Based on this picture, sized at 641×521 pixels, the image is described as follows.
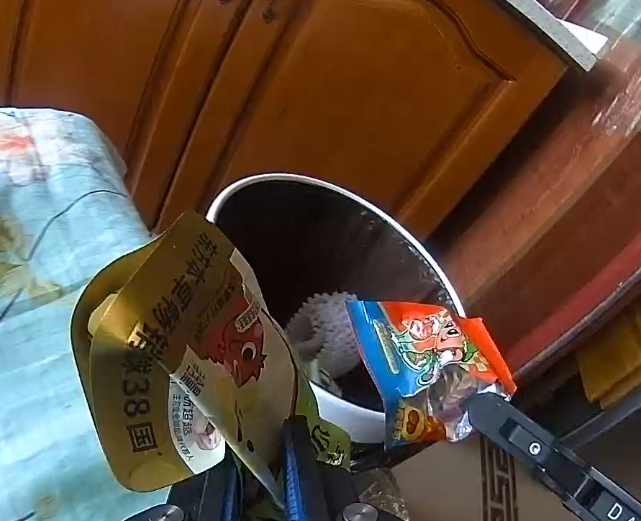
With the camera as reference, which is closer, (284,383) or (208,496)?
(208,496)

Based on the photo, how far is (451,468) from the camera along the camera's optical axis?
939 millimetres

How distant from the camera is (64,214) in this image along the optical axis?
221 millimetres

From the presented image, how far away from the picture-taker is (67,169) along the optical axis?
24.6 centimetres

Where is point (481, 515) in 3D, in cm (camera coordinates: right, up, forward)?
(40.5, -58.8, 88.7)

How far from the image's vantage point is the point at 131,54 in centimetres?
62.0

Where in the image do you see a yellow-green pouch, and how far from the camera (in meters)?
(184, 358), 0.084 meters

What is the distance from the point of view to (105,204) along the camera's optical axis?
0.244m

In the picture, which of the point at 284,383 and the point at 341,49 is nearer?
the point at 284,383

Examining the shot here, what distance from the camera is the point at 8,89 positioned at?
0.651m

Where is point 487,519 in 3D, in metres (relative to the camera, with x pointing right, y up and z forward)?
(0.424, -0.602, 0.887)

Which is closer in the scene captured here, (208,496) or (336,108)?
(208,496)

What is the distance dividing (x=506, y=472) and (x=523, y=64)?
0.981 meters

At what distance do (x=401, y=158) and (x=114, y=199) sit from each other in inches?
21.01

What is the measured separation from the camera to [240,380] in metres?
0.097

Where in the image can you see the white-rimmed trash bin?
[407,250]

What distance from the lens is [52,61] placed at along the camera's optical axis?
24.46 inches

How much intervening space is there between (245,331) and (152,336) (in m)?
0.028

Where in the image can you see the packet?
(429, 365)

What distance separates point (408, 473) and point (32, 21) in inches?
45.33
